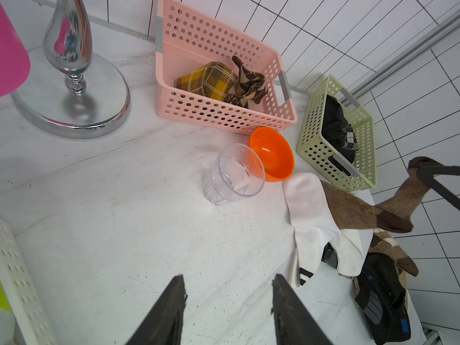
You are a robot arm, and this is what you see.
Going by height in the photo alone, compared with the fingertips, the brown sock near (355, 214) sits higher.
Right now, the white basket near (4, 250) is 208mm from the gripper tips.
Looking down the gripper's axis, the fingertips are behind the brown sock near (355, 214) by 234mm.
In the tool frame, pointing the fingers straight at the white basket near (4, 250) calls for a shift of 193mm to the left and 47mm down.
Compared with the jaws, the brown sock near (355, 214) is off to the right.
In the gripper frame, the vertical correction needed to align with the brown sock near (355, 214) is 145mm down.
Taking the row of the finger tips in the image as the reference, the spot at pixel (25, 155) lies above it.
